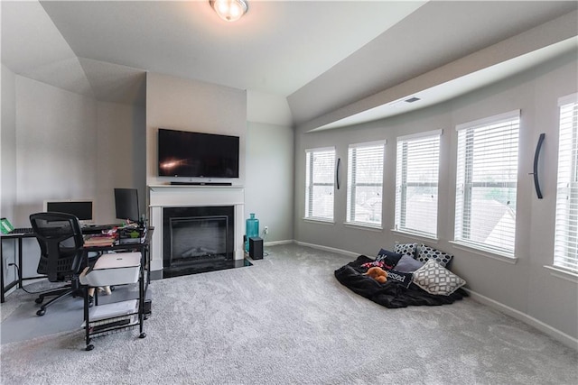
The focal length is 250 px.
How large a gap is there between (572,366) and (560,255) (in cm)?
88

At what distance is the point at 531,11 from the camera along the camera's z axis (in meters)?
2.00

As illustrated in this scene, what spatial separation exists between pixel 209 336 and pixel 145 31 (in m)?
3.24

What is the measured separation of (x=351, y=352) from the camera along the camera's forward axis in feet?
6.59

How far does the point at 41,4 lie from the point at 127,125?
2.06 m

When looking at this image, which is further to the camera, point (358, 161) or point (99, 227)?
point (358, 161)

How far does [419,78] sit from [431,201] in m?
1.68

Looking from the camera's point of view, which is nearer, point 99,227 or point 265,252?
point 99,227

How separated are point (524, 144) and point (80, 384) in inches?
167

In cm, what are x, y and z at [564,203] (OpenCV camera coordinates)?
(242, 10, 222)

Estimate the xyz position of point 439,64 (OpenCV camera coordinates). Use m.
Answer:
(1.67, -1.43, 2.81)

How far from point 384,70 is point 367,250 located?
2882 millimetres

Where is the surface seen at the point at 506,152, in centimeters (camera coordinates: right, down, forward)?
(237, -43, 275)

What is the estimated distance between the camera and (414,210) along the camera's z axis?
3.87m

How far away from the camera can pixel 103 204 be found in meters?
4.22

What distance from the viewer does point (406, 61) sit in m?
2.99

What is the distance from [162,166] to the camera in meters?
3.82

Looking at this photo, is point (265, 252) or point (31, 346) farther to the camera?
point (265, 252)

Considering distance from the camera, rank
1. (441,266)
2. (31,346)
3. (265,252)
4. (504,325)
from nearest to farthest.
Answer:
(31,346) → (504,325) → (441,266) → (265,252)

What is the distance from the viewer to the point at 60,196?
3713 millimetres

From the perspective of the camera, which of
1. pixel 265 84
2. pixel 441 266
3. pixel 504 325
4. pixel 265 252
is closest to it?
pixel 504 325

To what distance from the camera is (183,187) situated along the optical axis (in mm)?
3990

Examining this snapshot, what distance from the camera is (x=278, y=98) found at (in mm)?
4848
